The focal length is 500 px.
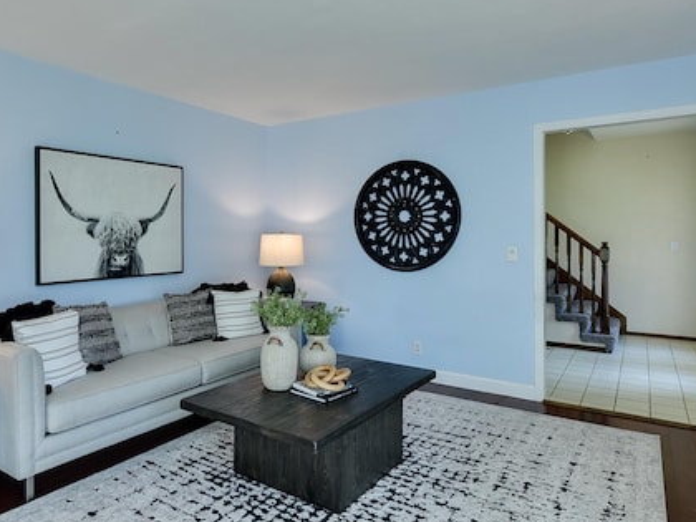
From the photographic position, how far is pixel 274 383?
2755 millimetres

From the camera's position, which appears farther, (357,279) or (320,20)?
(357,279)

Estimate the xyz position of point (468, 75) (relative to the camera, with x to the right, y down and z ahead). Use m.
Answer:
(0.89, -1.39, 3.72)

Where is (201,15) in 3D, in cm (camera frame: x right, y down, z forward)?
(-79, -132, 255)

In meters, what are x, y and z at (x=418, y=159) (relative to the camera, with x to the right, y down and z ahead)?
(0.61, -0.90, 4.42)

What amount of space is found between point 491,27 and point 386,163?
186cm

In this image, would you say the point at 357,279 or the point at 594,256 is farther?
the point at 594,256

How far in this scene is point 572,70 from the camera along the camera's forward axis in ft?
12.0

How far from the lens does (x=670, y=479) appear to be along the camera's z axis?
286cm

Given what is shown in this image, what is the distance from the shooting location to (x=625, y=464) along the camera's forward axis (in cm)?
300

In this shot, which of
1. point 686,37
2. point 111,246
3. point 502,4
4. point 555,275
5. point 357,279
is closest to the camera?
point 502,4

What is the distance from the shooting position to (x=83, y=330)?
123 inches

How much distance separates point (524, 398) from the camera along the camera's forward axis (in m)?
4.11

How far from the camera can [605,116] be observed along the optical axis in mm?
3673

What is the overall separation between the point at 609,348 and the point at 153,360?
4.84 meters

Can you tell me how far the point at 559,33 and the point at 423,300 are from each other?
2.35 meters

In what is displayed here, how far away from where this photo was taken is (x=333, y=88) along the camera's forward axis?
396 centimetres

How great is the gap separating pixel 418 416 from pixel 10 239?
2.98 meters

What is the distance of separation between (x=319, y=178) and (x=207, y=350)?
2124 mm

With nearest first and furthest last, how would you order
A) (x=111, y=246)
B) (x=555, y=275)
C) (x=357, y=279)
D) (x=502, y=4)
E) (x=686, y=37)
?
1. (x=502, y=4)
2. (x=686, y=37)
3. (x=111, y=246)
4. (x=357, y=279)
5. (x=555, y=275)

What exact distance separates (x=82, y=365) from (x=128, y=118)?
6.44ft

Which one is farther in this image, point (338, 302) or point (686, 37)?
point (338, 302)

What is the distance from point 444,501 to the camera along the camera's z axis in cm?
253
